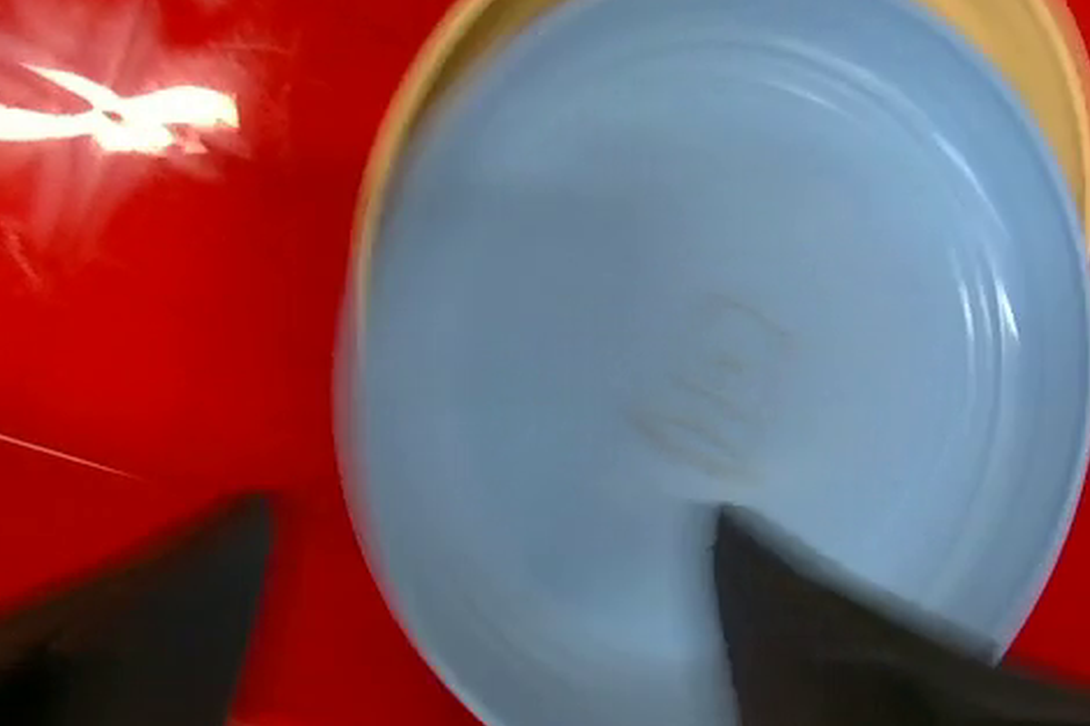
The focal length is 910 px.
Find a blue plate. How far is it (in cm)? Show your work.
Pixel: (734, 242)
Opposite edges: (374, 563), (1054, 168)
Span in pixels = √((1054 − 374)² + (563 − 168)²) = 786 px
True span ≈ 19.1 cm
Depth = focal length × true span / span in pixels = 910 × 19.1 / 786 = 22.1 cm
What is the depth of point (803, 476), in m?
0.258
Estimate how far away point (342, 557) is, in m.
0.231
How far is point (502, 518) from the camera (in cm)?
22.7
